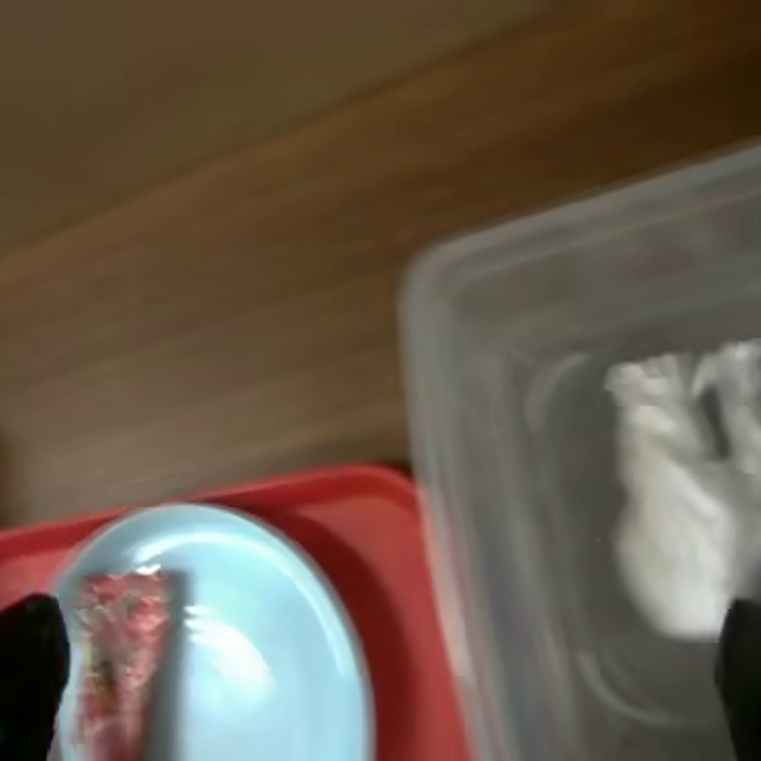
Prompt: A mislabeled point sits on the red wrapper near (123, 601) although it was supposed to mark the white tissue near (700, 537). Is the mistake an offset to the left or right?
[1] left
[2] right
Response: 1

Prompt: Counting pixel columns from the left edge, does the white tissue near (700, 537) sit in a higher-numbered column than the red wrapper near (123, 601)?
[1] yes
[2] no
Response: 1

